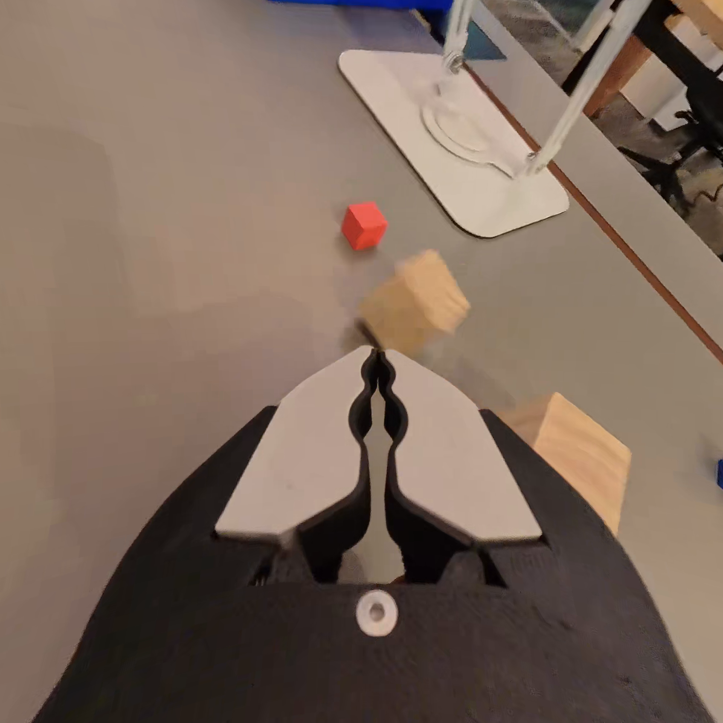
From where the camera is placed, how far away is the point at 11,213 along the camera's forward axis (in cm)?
17.6

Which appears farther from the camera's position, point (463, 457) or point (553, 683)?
point (463, 457)

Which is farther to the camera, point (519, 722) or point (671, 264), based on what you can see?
point (671, 264)

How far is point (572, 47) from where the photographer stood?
2.976 meters

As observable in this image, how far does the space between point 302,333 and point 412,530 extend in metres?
0.144

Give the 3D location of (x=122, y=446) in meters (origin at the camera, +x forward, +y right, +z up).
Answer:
(0.150, -0.101, -0.036)

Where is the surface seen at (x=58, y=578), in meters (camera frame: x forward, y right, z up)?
(0.127, -0.109, -0.079)

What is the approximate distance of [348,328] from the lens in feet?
0.681

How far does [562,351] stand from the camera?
257 millimetres

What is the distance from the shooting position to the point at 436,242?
0.264m

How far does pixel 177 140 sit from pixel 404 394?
232mm

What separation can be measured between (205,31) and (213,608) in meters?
0.378

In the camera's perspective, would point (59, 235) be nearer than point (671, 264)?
Yes

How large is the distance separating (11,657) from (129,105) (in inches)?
11.01

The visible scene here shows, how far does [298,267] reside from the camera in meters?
0.215

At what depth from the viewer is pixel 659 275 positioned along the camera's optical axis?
34.9 cm

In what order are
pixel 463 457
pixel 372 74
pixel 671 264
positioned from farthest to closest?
pixel 671 264 > pixel 372 74 > pixel 463 457

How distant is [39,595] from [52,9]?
339mm

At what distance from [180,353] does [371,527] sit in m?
0.126

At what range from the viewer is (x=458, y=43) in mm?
330

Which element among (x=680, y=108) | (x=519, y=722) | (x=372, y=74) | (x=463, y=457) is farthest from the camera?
(x=680, y=108)

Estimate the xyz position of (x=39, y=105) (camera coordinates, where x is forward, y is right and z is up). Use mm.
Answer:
(206, -179, 143)

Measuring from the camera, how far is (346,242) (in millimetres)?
235
